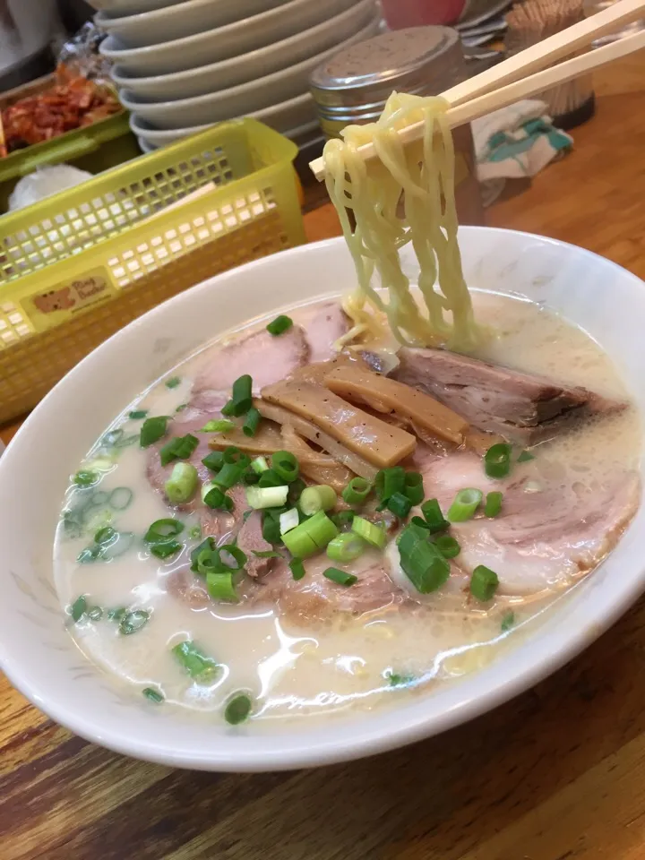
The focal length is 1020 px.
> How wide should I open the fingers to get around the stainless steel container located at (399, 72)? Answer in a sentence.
The true width of the stainless steel container located at (399, 72) is 97 mm.
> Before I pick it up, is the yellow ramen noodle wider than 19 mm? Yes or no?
yes
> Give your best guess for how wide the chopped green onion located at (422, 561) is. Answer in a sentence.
To grasp the chopped green onion located at (422, 561), the gripper must open about 14 mm.
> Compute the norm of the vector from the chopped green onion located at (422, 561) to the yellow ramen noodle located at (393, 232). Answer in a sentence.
The distance from the chopped green onion located at (422, 561) to the yellow ramen noodle located at (393, 232) is 147 mm.
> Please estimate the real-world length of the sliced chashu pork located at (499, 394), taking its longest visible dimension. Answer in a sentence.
The longest measurement of the sliced chashu pork located at (499, 394) is around 88 mm.
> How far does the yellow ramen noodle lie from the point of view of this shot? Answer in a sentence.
The yellow ramen noodle is at a depth of 416 mm.
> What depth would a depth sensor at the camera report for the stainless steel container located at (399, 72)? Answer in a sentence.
The stainless steel container located at (399, 72) is at a depth of 460 mm.
